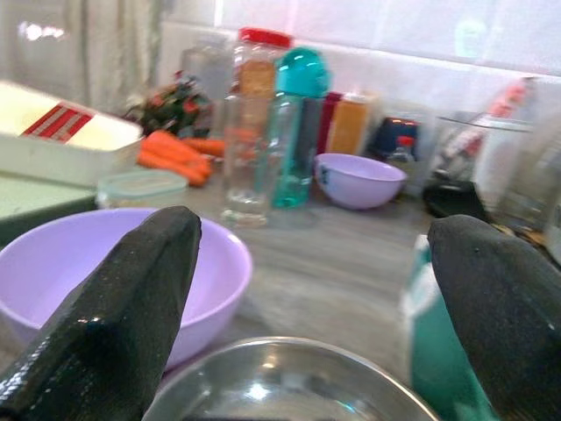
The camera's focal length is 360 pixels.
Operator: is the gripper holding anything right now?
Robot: No, the jaws are open with nothing gripped between them.
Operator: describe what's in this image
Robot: A cluttered kitchen counter seen between two dark gripper fingers, with purple bowls, a shiny metal bowl, carrots, bottles and jars in front of a white tiled wall.
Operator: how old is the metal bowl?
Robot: Can't tell from a photo.
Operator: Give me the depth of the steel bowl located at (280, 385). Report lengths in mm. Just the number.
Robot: 204
